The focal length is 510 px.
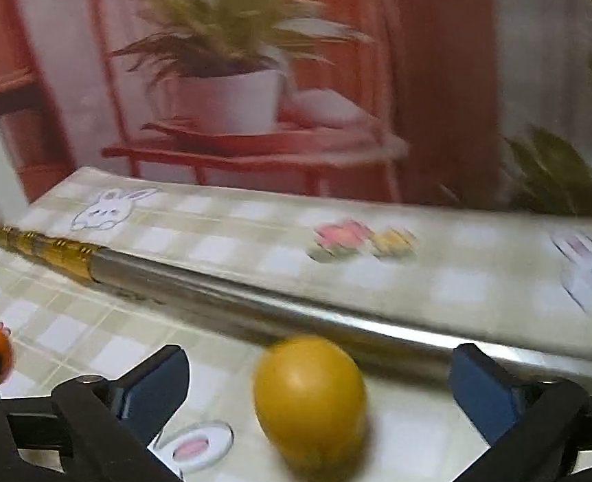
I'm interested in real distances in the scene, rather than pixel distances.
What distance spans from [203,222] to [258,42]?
26.1cm

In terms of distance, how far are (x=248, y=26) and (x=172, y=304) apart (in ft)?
1.249

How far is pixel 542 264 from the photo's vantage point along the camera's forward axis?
0.340 m

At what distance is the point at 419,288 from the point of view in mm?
346

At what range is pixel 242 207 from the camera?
488 mm

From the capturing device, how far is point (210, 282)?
0.347m

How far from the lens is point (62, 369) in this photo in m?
0.343

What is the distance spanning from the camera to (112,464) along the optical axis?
0.216 ft

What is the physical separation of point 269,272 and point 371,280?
0.080m

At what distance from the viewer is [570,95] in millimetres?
499

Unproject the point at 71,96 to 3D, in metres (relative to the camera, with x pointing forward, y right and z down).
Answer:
(0.759, -0.369, -0.232)

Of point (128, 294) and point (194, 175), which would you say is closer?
point (128, 294)

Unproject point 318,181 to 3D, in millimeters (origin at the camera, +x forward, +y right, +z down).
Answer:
(695, 30, -80)

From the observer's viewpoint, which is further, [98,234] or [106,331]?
[98,234]

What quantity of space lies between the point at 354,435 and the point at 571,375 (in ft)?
0.377

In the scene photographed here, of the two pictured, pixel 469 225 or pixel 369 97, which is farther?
pixel 369 97

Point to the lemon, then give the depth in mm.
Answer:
(308, 401), 230 mm

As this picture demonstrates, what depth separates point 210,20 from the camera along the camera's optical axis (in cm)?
60.3
